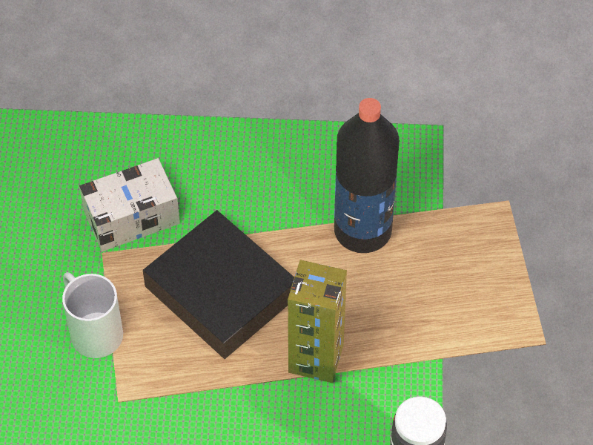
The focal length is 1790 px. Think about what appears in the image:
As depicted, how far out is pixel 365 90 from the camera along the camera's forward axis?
378.4 cm

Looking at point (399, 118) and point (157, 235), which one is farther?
point (399, 118)

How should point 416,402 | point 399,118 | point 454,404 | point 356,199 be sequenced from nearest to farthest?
point 416,402 → point 356,199 → point 454,404 → point 399,118

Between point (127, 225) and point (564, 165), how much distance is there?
1.299 m

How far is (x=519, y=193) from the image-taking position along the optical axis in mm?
3643

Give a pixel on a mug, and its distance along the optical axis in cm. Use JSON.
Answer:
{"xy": [92, 314], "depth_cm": 263.1}

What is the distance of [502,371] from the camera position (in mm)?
3424

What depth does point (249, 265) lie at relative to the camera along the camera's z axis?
8.605ft

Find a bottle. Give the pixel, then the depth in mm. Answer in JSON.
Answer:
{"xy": [365, 179], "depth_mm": 2527}

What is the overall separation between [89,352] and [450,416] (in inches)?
39.35

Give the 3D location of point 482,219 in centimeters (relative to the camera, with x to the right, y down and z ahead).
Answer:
(28.2, -0.5, 272.5)

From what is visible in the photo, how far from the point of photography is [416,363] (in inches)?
102.15

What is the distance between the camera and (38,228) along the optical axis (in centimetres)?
271.9

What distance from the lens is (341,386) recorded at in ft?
8.445

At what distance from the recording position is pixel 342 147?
98.61 inches

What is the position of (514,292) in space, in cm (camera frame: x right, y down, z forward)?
(32.2, 10.4, 265.5)

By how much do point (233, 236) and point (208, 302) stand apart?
0.117 meters

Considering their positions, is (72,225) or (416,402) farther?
(72,225)

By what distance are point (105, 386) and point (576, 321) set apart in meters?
1.223
